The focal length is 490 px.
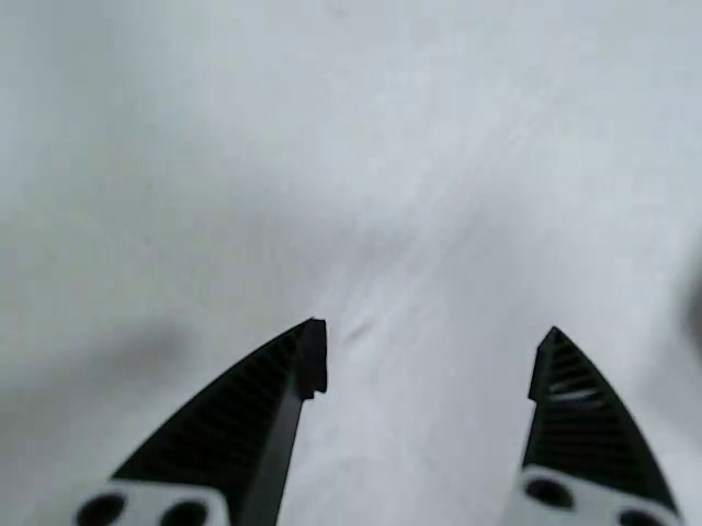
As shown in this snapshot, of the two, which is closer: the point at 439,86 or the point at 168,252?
the point at 168,252

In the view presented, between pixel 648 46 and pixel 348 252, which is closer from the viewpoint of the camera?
pixel 348 252

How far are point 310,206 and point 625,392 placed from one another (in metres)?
0.135

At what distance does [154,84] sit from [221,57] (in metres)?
0.027

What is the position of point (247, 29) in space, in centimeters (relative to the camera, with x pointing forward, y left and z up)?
(19.0, 4.0, 8.9)

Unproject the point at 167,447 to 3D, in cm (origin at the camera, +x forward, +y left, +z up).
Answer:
(8.8, 3.3, -3.3)

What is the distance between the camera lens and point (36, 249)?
15.4 centimetres

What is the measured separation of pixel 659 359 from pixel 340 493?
13.2cm

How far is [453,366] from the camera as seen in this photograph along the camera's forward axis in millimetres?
172

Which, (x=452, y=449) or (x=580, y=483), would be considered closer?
(x=580, y=483)

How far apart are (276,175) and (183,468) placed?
0.375 feet

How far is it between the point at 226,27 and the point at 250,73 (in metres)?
0.021

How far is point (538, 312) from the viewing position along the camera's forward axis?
0.606ft

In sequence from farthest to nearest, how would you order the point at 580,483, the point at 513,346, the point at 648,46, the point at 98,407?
the point at 648,46 > the point at 513,346 > the point at 98,407 > the point at 580,483

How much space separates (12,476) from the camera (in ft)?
0.450

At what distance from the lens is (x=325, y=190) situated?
179mm

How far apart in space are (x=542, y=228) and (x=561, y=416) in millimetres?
115

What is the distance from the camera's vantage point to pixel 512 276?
0.611ft

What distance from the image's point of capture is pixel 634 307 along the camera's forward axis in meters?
0.195

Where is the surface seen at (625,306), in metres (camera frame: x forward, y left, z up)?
(0.194, -0.107, -0.017)

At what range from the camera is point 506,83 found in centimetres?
21.0

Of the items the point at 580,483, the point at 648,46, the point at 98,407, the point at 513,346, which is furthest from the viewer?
the point at 648,46

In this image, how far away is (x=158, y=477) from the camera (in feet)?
0.266
